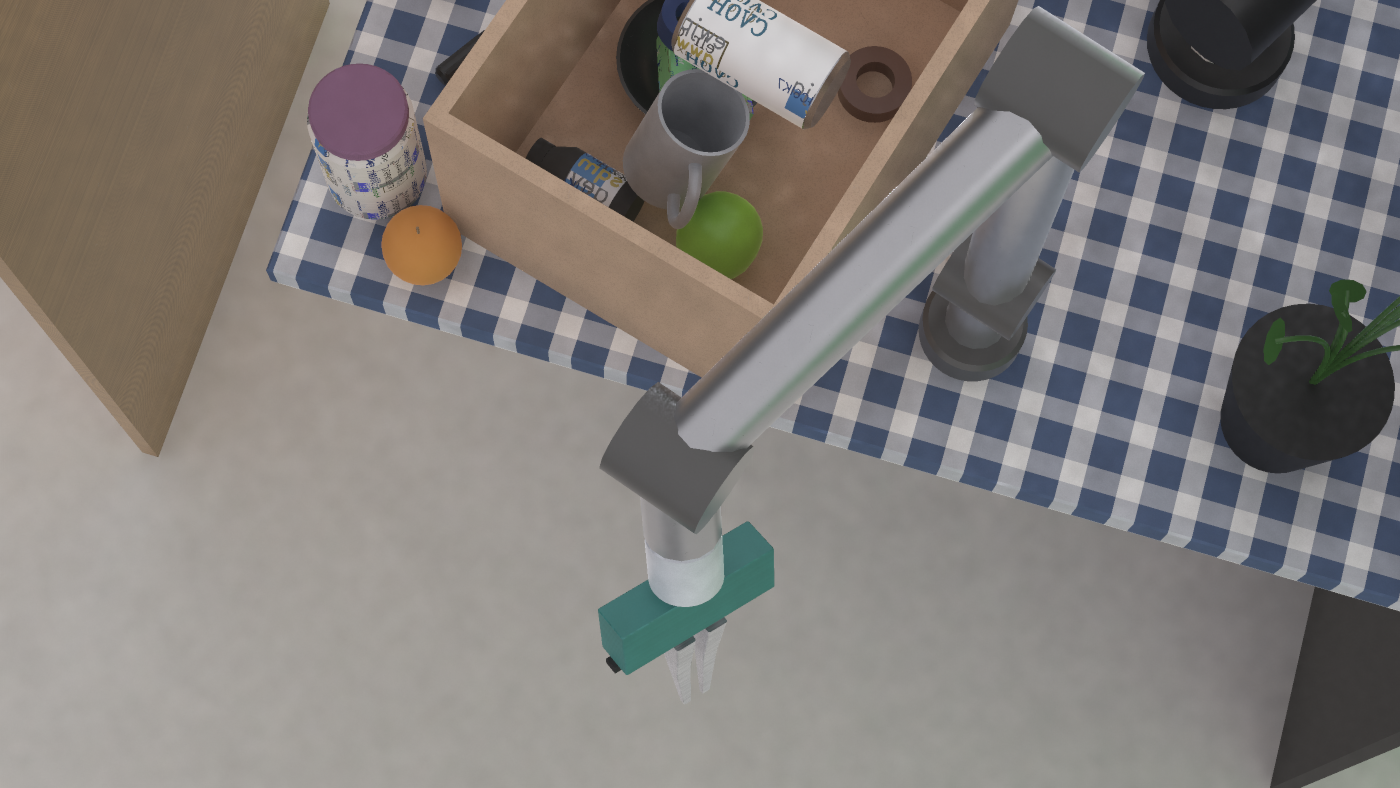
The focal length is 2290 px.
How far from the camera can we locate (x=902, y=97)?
1877mm

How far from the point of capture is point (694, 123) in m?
1.800

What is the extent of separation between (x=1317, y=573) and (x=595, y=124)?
681 millimetres

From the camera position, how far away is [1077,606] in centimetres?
265.6

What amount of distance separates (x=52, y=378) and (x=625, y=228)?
4.235ft

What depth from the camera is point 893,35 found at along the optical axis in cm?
191.3

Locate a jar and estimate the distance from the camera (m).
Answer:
(367, 141), 1.731 m

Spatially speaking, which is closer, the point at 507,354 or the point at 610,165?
the point at 610,165

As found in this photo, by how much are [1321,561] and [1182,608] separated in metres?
0.871

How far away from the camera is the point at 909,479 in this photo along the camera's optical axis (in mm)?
2694

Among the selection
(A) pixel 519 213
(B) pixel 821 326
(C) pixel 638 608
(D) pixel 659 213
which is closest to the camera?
(B) pixel 821 326

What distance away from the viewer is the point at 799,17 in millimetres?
1915

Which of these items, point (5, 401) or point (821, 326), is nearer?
point (821, 326)

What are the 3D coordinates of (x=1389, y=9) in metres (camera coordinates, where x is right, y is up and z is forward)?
(0.582, 0.325, 1.935)

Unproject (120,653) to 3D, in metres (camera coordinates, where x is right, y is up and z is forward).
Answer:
(-0.660, -0.296, 2.612)

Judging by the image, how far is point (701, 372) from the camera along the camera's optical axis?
71.47 inches

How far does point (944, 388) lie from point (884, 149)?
0.257 meters

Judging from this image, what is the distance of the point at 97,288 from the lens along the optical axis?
7.521 ft
